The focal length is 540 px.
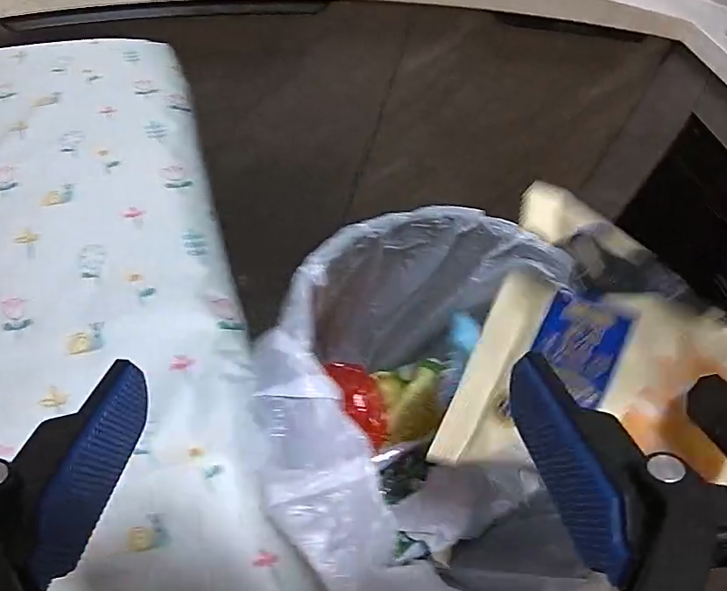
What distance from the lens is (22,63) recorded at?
1.079ft

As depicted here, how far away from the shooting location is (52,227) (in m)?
0.26

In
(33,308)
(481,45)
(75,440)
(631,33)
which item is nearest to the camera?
(75,440)

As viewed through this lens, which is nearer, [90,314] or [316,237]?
[90,314]

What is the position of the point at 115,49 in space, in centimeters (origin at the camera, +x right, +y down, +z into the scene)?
(-19.7, -19.1, 36.3)

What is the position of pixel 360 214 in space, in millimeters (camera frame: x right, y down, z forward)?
(-4, -117, 771)

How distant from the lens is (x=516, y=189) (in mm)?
890

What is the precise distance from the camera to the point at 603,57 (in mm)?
673

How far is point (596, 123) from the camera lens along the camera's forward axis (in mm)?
810

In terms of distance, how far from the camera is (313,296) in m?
0.27

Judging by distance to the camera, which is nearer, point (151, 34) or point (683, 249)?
point (151, 34)

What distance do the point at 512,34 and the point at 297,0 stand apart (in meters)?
0.28

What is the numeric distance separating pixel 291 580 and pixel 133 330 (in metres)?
0.14

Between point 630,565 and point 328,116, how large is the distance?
575 mm

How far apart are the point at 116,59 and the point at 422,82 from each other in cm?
35.8

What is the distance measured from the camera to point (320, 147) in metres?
0.62

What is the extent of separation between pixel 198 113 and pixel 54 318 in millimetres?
335

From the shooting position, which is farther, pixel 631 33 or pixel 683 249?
pixel 683 249

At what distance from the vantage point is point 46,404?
212mm

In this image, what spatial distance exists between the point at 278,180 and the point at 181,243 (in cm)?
37.8

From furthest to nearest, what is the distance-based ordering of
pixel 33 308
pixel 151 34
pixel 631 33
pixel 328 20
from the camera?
pixel 631 33, pixel 328 20, pixel 151 34, pixel 33 308

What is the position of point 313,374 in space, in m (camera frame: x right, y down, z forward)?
(-0.022, 0.036, 0.244)

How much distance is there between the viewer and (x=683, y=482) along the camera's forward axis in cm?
7.4
